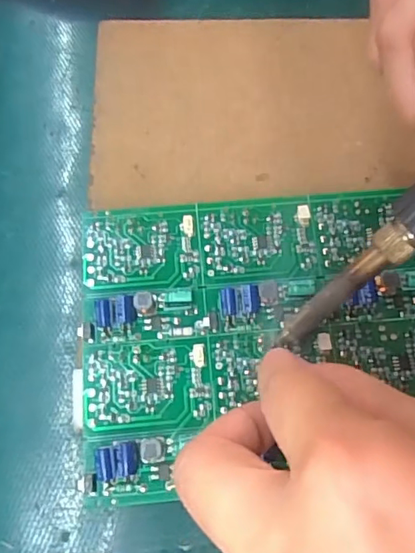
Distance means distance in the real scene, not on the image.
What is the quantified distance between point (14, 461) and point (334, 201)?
0.517 feet

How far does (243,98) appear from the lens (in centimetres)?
24.1

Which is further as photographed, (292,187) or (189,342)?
(292,187)

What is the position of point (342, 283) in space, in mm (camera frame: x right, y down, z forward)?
(45, 2, 172)

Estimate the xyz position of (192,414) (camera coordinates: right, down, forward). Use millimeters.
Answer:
(-5, 48, 184)

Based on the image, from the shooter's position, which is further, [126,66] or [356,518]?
[126,66]

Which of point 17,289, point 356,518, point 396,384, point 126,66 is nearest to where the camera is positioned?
point 356,518

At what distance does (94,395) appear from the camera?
185 millimetres

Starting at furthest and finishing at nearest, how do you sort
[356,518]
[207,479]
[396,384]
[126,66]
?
[126,66]
[396,384]
[207,479]
[356,518]

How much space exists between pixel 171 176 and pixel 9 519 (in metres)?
0.15

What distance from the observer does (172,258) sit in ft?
0.66

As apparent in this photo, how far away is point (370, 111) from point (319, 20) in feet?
0.19

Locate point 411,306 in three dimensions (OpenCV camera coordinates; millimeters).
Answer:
(78, 11, 196)

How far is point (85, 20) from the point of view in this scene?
25.0cm

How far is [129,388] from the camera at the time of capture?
18.6 centimetres

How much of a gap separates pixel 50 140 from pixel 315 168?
0.397 feet

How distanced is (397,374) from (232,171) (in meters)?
0.11

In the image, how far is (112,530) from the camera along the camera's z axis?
7.27 inches

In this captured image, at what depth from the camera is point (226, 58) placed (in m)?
0.25

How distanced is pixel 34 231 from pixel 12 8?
0.394 ft

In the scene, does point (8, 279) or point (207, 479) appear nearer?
point (207, 479)

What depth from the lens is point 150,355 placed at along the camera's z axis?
7.48 inches

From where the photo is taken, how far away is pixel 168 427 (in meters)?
0.18
